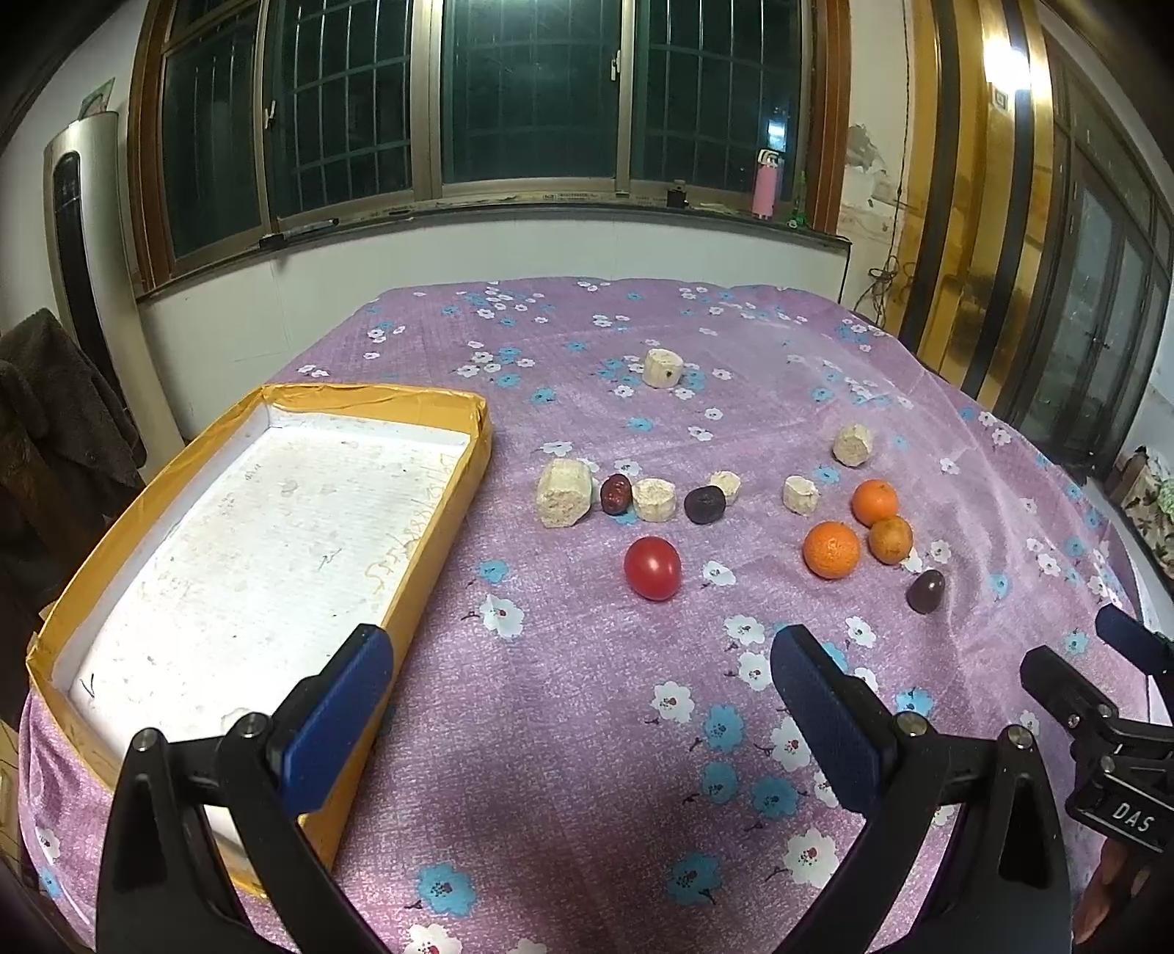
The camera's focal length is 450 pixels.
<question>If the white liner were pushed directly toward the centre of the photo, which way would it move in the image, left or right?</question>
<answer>Right</answer>
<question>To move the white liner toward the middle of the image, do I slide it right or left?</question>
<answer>Right</answer>
